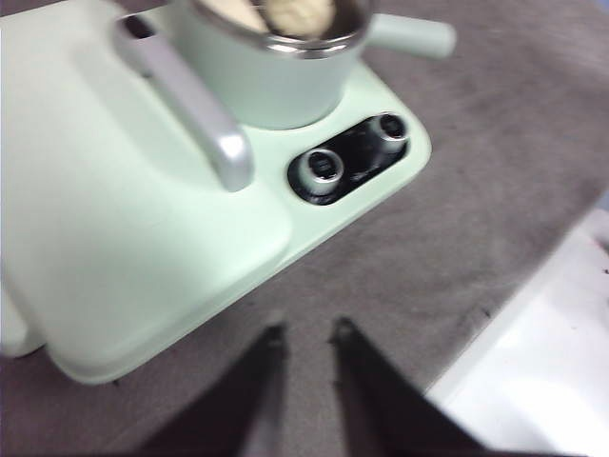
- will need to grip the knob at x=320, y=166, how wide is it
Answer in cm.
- around 3.6 cm
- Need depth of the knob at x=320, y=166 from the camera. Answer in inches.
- around 13.4 in
